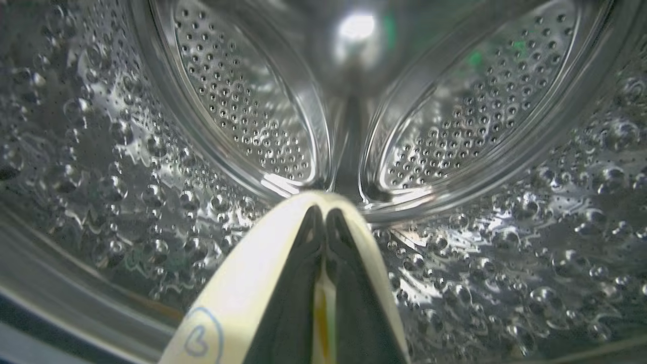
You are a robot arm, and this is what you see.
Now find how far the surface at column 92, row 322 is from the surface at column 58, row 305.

2 centimeters

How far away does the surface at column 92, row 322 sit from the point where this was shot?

14 centimeters.

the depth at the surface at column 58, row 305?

13 centimeters.

